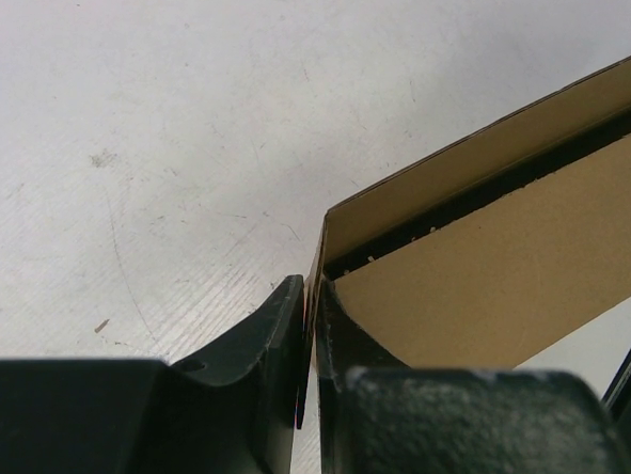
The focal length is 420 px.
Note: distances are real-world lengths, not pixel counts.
How far is the point at (350, 0) located from the point at (125, 317)?
34.5 cm
What's nearer the camera in this picture, the point at (444, 274) or the point at (561, 74)?
The point at (444, 274)
What's the z-distance of the point at (350, 0) from the camera?
39.9 cm
What's the camera depth reading for the point at (303, 219)?
34.4 cm
Depth estimate for the point at (45, 88), please.
33.7 cm
Checking: how far is the point at (125, 317) from my camera right now?
30.8 cm
How far back from the lens is the point at (542, 249)?
17.1 cm
